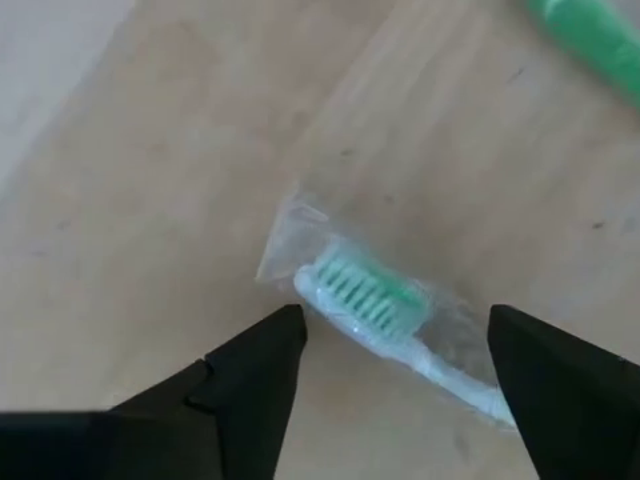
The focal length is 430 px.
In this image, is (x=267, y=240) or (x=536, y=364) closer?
(x=536, y=364)

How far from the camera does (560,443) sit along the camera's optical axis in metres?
0.072

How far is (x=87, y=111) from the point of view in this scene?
9.8 cm

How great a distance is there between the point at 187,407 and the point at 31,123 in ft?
0.251

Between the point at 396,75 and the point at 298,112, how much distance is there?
0.077ft

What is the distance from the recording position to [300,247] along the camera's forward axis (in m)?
0.101

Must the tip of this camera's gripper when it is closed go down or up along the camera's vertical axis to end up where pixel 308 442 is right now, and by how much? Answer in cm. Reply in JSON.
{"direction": "down", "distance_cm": 3.1}

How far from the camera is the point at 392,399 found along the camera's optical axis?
0.106m

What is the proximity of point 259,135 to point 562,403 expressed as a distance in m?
0.080

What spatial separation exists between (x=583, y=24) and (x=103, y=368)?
5.36 inches

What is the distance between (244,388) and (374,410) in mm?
49

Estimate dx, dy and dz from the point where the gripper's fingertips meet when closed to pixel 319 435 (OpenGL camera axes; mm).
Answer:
(-18, -29, 0)

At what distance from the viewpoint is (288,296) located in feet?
0.338

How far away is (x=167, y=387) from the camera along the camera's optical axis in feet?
0.219

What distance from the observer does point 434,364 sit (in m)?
0.101

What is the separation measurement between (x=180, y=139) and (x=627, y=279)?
0.368ft

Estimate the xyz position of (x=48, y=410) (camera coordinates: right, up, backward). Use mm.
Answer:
(-65, -41, -108)

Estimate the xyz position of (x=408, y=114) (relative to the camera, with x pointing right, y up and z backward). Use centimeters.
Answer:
(2.0, 2.9, -9.7)

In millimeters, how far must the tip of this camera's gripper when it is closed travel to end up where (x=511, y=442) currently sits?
46

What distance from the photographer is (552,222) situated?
100mm

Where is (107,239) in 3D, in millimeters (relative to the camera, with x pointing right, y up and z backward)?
(-48, 0, -102)

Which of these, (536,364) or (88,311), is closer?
(536,364)

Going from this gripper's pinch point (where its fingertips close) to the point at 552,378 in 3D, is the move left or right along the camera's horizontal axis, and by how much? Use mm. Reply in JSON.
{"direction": "right", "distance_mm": 23}

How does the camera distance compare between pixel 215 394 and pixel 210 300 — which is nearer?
pixel 215 394

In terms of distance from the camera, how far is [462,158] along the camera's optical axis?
0.323ft
